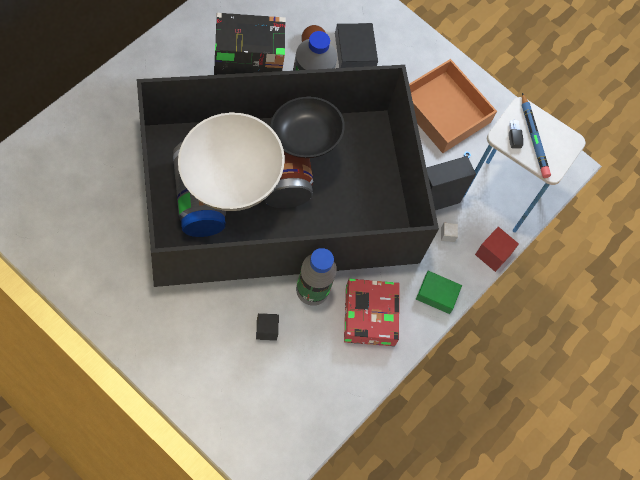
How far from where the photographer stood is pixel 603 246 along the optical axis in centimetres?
229.1

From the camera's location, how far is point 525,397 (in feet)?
6.967

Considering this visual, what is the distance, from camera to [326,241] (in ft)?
4.405

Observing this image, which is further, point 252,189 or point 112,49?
point 112,49

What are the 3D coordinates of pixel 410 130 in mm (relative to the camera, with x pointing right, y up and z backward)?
(128, 155, -1439)

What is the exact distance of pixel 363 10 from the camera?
163.7cm

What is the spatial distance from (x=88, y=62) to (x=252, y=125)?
479mm

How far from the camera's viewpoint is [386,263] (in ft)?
4.751

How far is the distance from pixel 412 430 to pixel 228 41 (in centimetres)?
99.2

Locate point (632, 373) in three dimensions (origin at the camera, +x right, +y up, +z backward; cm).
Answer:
(66.7, -28.5, -217.4)

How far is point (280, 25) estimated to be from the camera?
4.636 feet

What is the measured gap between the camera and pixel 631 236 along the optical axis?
231.0 cm

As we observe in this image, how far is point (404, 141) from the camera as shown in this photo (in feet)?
4.844

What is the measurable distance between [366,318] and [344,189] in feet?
0.698

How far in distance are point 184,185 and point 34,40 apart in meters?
0.376

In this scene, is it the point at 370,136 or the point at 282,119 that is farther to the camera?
the point at 370,136

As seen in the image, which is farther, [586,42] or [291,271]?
[586,42]
